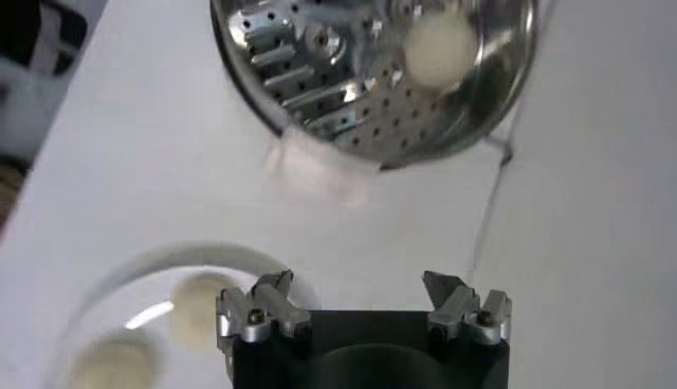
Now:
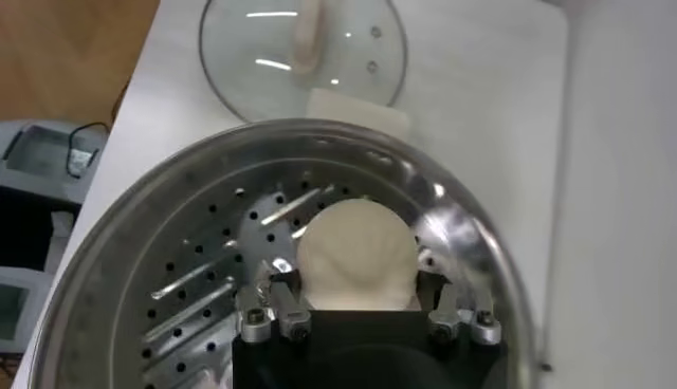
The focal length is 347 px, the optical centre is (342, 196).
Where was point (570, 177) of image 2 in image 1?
out of view
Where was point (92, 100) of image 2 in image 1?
out of view
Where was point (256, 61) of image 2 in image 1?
out of view
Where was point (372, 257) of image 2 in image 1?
out of view
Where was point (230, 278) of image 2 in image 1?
out of view
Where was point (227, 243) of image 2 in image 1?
out of view
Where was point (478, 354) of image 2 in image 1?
on the gripper
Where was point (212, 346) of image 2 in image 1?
out of view
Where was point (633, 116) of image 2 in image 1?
out of view
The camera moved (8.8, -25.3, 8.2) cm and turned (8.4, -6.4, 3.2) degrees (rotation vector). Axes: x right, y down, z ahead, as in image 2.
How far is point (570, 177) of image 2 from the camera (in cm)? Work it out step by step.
In image 1: out of view, so can't triangulate
Depth ≈ 48.8 cm
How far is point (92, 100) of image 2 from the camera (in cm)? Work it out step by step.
In image 1: out of view, so can't triangulate
Depth ≈ 110.2 cm
